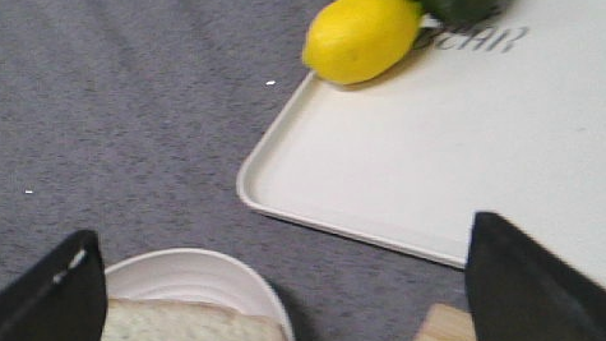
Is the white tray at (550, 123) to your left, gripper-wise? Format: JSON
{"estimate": false}
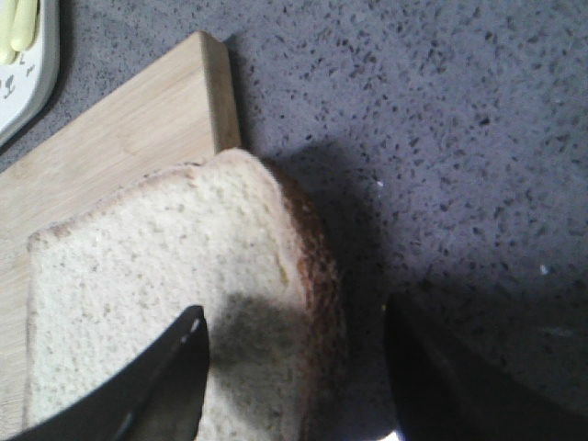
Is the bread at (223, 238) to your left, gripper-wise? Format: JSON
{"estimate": true}
